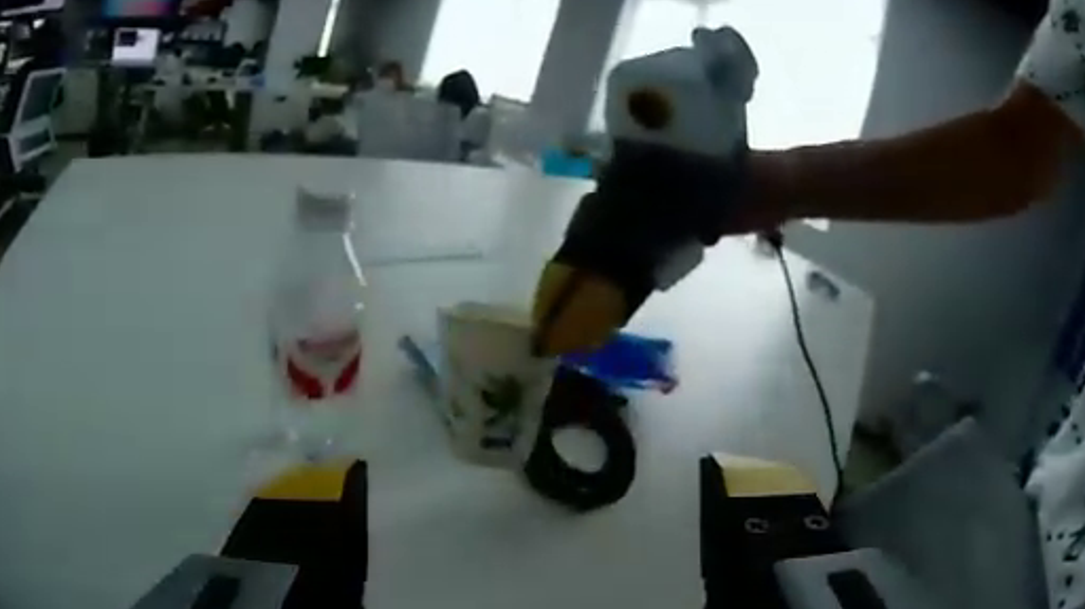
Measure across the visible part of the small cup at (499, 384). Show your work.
Actual span ~ 5.7 cm
Endpoints: (440, 384), (550, 384)
Span in pixels = 550 - 440 = 110 px
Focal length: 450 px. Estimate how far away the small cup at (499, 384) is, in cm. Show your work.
Distance from the camera = focal length * actual span / span in pixels = 450 * 5.7 / 110 = 23.3 cm
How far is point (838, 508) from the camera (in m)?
0.309
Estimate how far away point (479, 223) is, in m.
0.826
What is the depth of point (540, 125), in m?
2.201
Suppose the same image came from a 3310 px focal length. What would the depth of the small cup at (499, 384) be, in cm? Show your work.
Distance from the camera = focal length * actual span / span in pixels = 3310 * 5.7 / 110 = 171.5 cm
